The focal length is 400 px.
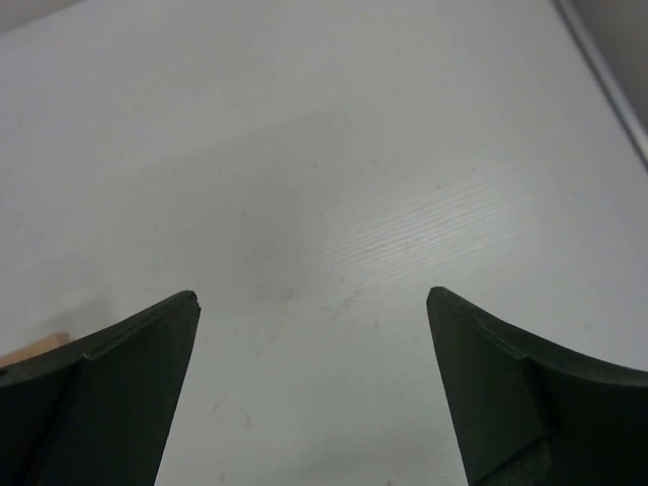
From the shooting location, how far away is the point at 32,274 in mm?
430

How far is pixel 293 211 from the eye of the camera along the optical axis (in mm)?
399

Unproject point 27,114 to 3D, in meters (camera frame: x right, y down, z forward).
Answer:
(-0.357, -0.157, 0.474)

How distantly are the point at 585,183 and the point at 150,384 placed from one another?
15.46 inches

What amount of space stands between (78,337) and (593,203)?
51.6 centimetres

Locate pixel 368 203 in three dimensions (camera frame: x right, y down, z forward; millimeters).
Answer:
(41, -42, 389)

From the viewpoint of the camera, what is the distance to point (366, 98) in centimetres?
41.1

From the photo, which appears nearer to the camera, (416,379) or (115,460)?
(115,460)

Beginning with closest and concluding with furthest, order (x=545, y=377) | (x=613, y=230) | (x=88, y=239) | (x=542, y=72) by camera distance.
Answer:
(x=545, y=377), (x=613, y=230), (x=542, y=72), (x=88, y=239)

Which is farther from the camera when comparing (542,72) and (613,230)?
(542,72)

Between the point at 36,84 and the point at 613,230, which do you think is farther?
the point at 36,84

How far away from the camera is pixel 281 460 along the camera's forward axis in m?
0.354

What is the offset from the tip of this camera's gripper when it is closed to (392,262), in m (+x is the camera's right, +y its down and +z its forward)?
(0.067, -0.004, 0.225)

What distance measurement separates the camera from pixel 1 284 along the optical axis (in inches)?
17.06

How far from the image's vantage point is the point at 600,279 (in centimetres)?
34.4

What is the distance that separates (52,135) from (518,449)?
552 millimetres

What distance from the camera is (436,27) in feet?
1.362

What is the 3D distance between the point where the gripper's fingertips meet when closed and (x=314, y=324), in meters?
0.231

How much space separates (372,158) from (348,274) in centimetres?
11.8

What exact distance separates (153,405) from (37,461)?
0.043m

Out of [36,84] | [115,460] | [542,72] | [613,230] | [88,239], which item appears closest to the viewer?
[115,460]

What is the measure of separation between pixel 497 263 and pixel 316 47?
0.965 ft

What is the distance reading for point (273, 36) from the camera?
0.443 m

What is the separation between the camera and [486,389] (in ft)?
0.312

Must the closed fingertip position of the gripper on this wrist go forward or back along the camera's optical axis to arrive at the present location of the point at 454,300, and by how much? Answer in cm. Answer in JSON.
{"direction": "back", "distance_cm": 2.5}

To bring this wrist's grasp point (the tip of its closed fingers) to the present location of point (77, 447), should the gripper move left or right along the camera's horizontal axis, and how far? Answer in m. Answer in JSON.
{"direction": "left", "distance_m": 0.044}

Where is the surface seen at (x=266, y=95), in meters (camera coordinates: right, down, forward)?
(-0.064, -0.162, 0.430)
